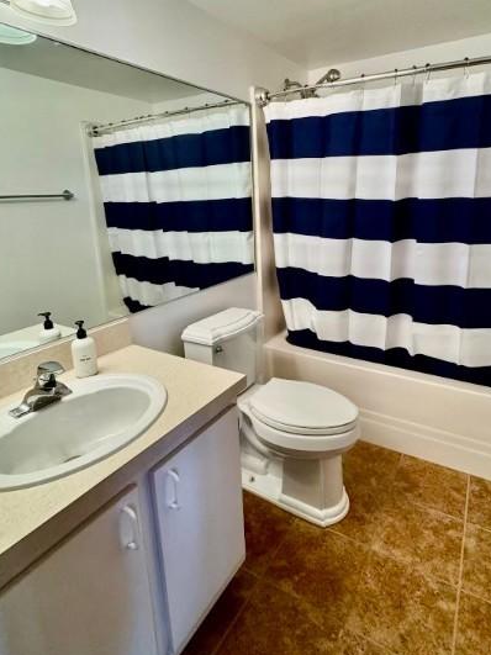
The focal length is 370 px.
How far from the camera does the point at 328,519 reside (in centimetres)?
164

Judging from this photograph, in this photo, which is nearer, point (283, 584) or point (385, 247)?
point (283, 584)

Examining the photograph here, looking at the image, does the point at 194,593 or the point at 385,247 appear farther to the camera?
the point at 385,247

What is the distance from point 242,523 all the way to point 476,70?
7.91 feet

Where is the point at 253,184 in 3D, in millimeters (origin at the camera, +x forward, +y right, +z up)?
(2017, 49, 833)

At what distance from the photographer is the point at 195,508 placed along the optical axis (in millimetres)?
1086

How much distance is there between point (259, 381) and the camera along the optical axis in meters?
2.13

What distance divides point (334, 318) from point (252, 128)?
3.82 feet

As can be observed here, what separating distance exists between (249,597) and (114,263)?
1261 mm

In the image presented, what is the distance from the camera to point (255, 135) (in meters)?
1.97

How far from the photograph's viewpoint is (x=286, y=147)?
1927 millimetres

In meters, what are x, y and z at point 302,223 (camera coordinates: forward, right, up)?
(2.02, 0.33, 0.60)

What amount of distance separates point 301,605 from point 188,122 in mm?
1935

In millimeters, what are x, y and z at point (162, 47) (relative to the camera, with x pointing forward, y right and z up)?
(1355, -334, 1130)

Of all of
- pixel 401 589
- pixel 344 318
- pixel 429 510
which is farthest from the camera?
pixel 344 318

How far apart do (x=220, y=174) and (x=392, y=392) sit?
1.45m

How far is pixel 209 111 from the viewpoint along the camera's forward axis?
65.8 inches

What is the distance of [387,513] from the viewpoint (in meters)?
1.67

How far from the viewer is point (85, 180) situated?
125cm

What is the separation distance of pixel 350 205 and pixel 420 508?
1437 millimetres

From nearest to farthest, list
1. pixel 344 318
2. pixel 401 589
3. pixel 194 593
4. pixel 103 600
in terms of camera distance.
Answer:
1. pixel 103 600
2. pixel 194 593
3. pixel 401 589
4. pixel 344 318

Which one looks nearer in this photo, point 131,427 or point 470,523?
point 131,427

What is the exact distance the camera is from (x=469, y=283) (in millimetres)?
1638
